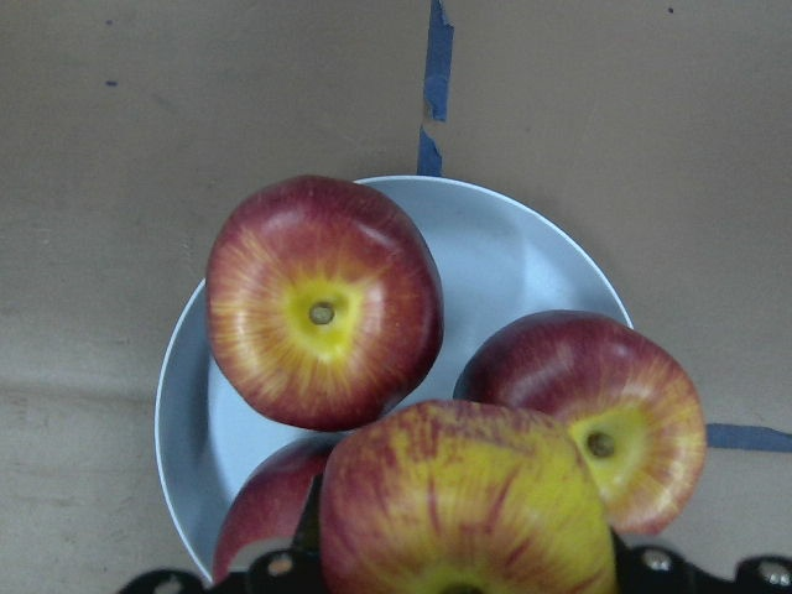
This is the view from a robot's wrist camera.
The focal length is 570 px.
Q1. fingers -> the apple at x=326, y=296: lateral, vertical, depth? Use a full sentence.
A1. Reaching the apple at x=326, y=296 means the fingers travel 1 inch left, 2 inches up and 0 inches forward.

